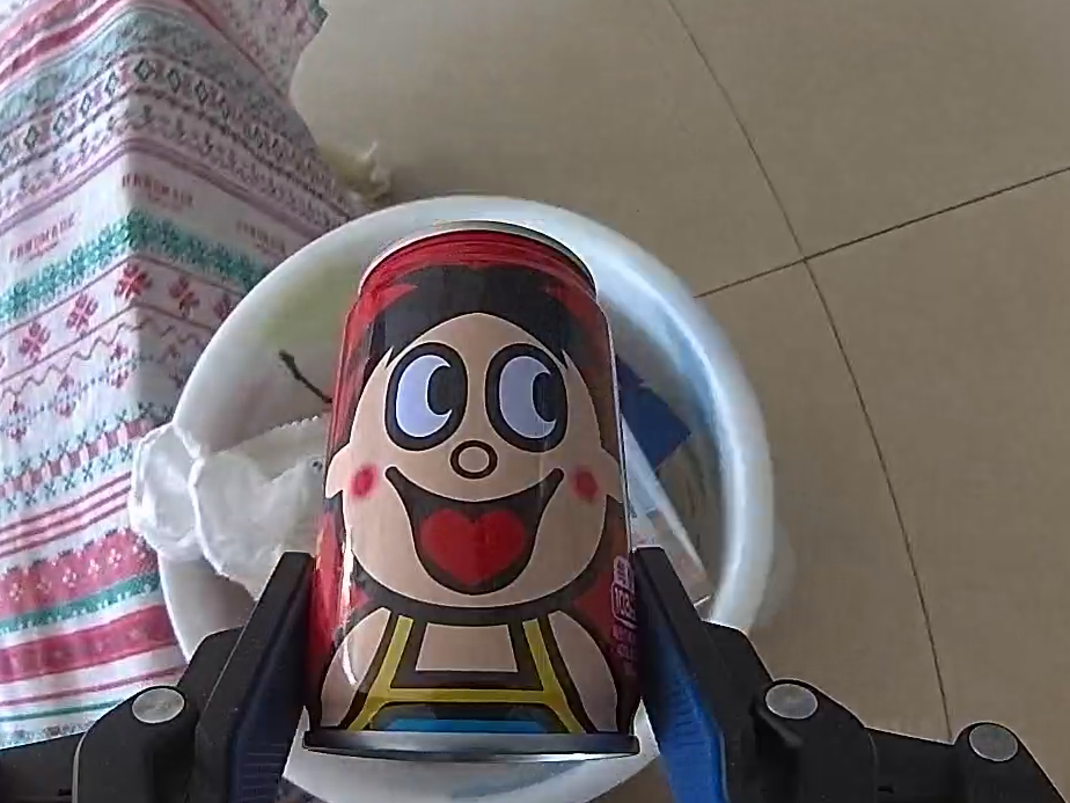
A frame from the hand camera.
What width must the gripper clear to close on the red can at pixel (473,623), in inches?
1.8 in
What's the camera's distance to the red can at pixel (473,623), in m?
0.087 m
